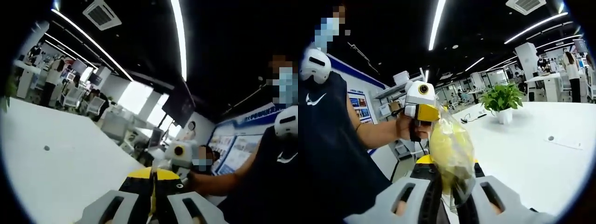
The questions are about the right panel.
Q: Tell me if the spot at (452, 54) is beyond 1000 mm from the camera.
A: yes
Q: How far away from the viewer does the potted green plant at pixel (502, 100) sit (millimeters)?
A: about 617 mm
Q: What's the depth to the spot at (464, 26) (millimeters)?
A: about 1947 mm
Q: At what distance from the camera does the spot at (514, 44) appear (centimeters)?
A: about 332.6 cm
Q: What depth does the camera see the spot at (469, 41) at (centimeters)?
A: about 289.3 cm
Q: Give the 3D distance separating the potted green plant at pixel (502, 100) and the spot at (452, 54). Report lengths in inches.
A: about 147.4 in
